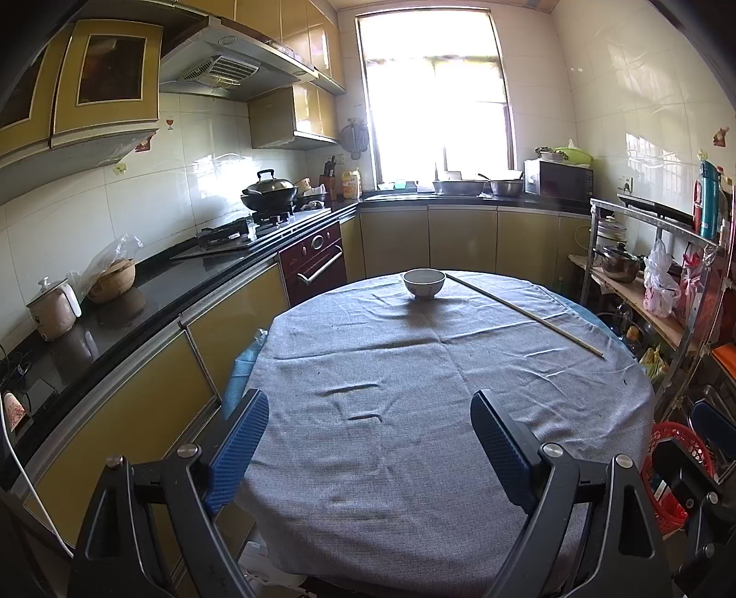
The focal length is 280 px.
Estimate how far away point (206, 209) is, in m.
1.157
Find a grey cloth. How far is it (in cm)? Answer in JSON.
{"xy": [371, 480], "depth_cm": 31.0}
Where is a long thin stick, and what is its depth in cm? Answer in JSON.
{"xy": [550, 329], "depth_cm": 54.6}
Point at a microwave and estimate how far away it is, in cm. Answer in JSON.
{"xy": [545, 179], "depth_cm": 140.6}
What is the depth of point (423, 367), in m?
0.497
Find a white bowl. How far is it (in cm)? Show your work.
Position in the image: (422, 283)
Endpoints: (404, 283), (443, 283)
Span in the image = 443 − 404 = 39 px
True span ≈ 10.1 cm
Depth = focal length × true span / span in the image = 280 × 10.1 / 39 = 72.5 cm
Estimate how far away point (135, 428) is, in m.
0.368
